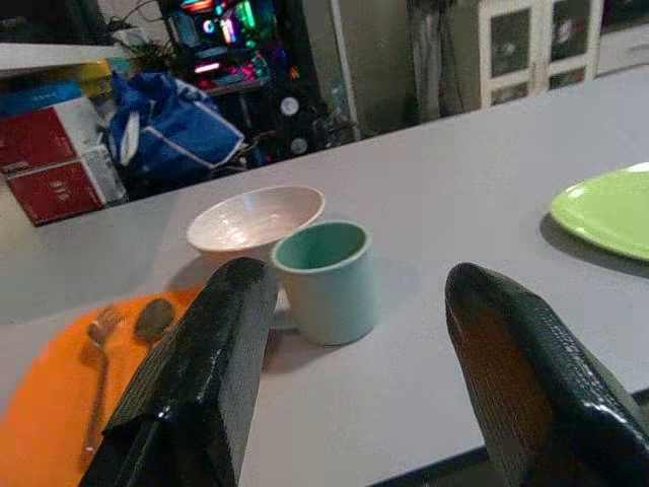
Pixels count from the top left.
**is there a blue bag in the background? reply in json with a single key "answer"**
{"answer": "yes"}

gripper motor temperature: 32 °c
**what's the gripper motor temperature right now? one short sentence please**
the gripper motor is at 32 °c.

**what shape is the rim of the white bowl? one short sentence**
the rim of the bowl is round.

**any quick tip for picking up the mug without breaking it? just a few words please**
grip it gently, keep it upright

**How much farther than the surface at 254,216 is the surface at 173,193 from the camera? (in centimetres) Tell me briefly.**
By about 28.8 centimeters.

